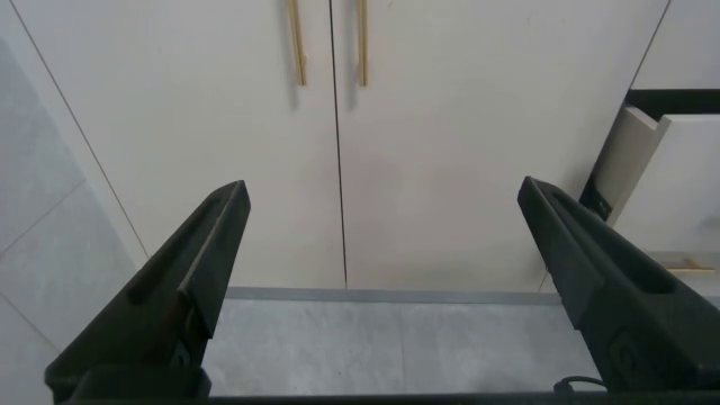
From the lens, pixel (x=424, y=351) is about 78.5 centimetres away.
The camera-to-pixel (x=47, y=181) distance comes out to 55.6 centimetres.
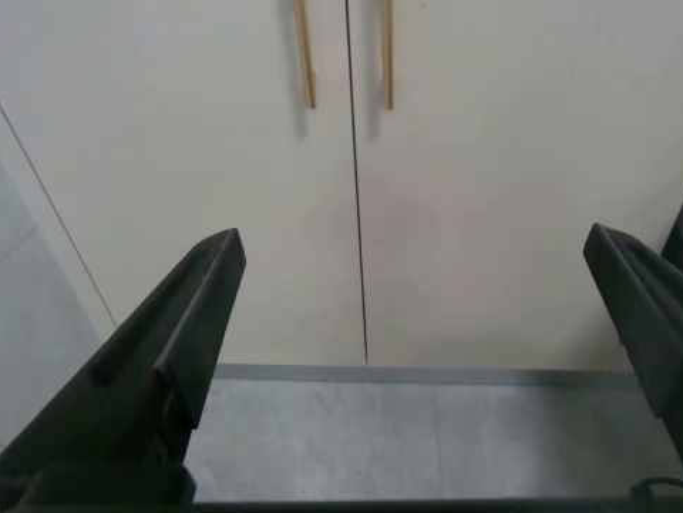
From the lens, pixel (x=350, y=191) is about 57.5 centimetres away.
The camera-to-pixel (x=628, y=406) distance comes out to 78.8 centimetres.
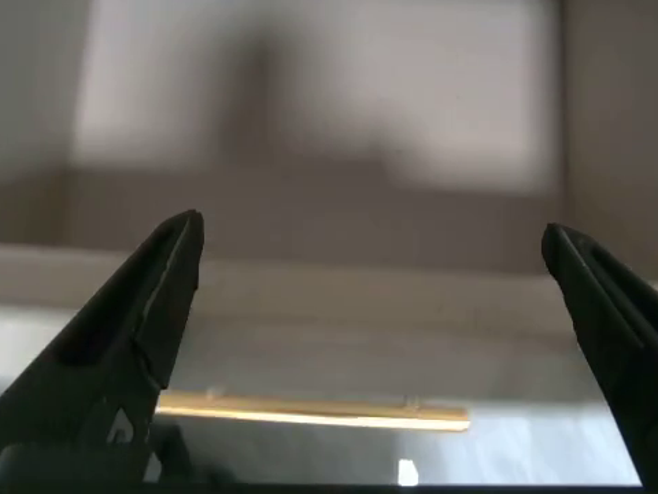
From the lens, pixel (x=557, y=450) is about 63.2 centimetres away.
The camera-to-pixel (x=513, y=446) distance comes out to 63.3 centimetres.
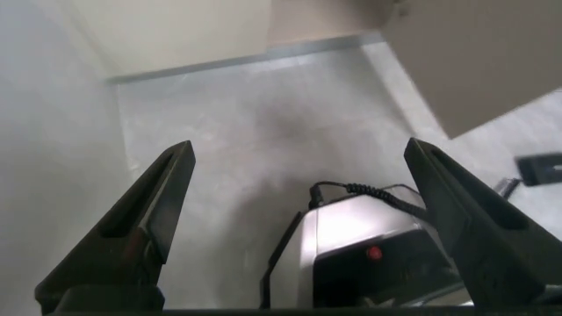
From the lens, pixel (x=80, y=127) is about 56.6 centimetres away.
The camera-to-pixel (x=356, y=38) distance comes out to 90.0 centimetres.
